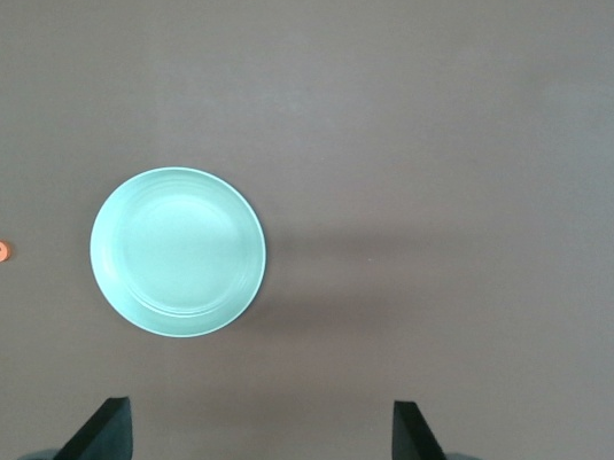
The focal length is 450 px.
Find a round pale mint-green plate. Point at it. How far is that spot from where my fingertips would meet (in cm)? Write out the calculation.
Where the fingertips would meet: at (266, 410), depth ~ 16.4 cm
Round pale mint-green plate: at (176, 235), depth ~ 52.3 cm
Ahead = object depth - fingertip depth = 52.3 - 16.4 = 35.9 cm
Right of the fingertips ~ -13.0 cm
Down from the fingertips ~ -7.5 cm
Total distance = sqrt(ahead**2 + right**2 + down**2) = sqrt(35.9**2 + (-13.0)**2 + (-7.5)**2) = 38.9 cm
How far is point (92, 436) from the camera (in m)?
0.122
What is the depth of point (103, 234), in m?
0.505
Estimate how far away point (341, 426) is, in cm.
57.8
